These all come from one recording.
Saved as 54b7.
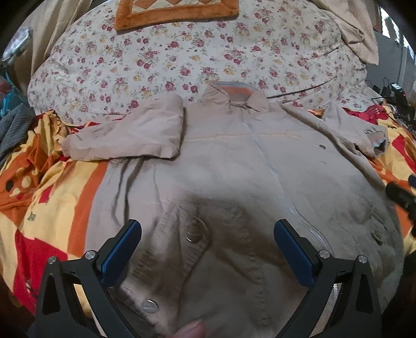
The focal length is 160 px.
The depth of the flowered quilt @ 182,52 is thirty-six centimetres.
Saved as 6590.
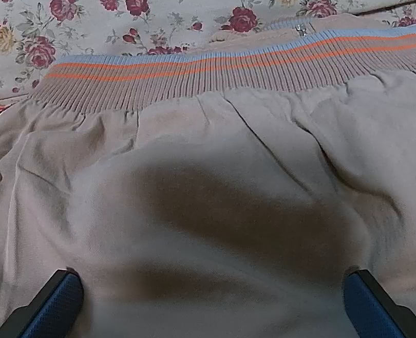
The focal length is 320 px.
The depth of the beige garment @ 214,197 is eleven centimetres.
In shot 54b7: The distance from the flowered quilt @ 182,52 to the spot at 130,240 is forty-nine centimetres.
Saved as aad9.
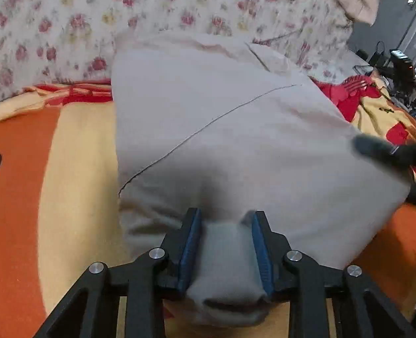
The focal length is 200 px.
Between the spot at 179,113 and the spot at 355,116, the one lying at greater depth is the spot at 355,116.
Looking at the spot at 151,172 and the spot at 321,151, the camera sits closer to the spot at 151,172.
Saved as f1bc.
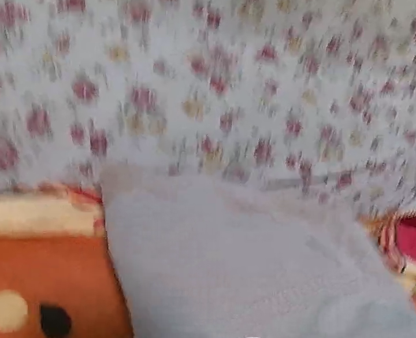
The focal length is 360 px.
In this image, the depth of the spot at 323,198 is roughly forty-nine centimetres.
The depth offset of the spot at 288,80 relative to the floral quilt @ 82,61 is twelve centimetres.
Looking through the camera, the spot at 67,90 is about thirty-five centimetres away.
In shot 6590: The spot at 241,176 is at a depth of eleven centimetres.
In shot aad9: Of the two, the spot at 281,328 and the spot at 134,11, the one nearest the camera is the spot at 281,328.
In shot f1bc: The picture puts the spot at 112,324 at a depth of twenty-three centimetres.
